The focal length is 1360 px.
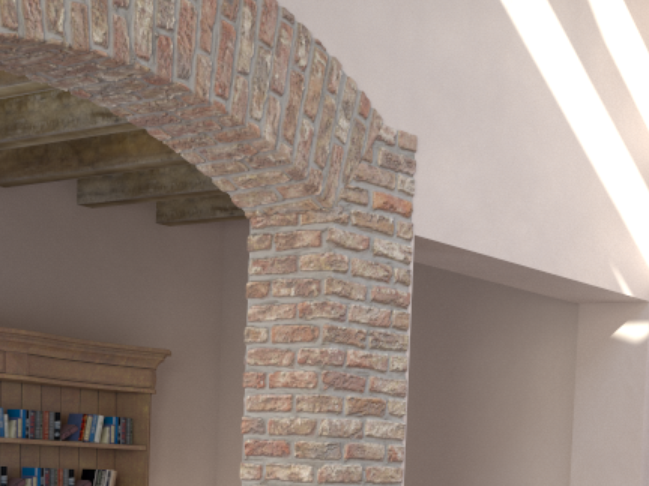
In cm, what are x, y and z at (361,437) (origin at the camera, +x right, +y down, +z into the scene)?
(12, 66, 473)

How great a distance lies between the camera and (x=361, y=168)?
15.8ft

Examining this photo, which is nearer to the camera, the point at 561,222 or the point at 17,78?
the point at 17,78

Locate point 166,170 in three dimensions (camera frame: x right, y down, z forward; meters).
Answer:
(-0.77, -0.33, 7.22)

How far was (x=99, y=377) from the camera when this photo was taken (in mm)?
7297

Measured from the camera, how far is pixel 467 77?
535 centimetres

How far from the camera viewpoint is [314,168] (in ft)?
15.3

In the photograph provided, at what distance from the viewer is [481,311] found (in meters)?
7.10

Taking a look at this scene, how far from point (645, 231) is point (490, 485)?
1.52 metres

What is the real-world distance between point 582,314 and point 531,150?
1231 mm

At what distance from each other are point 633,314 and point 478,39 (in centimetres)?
168

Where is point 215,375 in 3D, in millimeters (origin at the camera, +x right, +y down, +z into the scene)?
(-647, 784, 8266)

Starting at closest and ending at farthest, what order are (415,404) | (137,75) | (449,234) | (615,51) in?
(137,75), (449,234), (615,51), (415,404)

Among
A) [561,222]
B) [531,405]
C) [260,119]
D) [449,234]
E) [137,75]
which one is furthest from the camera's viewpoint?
[531,405]

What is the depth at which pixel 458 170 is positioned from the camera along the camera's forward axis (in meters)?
5.27

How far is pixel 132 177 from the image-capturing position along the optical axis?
7374mm

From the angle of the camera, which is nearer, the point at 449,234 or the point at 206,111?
the point at 206,111

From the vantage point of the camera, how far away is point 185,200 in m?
7.90

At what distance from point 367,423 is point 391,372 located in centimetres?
23

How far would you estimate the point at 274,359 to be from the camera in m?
4.80

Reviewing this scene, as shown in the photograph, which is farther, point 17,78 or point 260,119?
point 17,78

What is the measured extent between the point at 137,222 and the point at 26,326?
0.95 metres

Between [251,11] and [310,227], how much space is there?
71 cm
